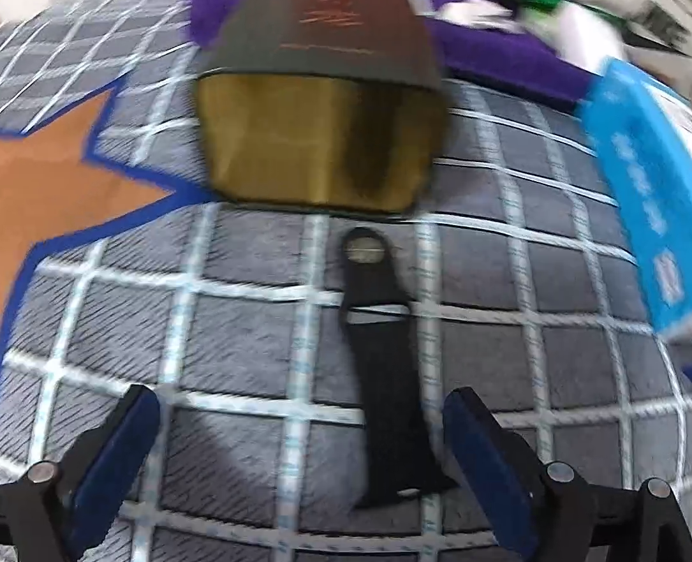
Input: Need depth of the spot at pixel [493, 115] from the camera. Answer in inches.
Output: 7.8 in
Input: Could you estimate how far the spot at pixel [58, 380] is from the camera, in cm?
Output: 10.1 cm
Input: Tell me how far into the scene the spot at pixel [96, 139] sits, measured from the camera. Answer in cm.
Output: 15.5 cm
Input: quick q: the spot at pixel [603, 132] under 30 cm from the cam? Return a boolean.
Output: true
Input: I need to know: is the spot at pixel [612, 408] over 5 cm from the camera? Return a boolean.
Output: true
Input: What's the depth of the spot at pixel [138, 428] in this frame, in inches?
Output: 3.4 in
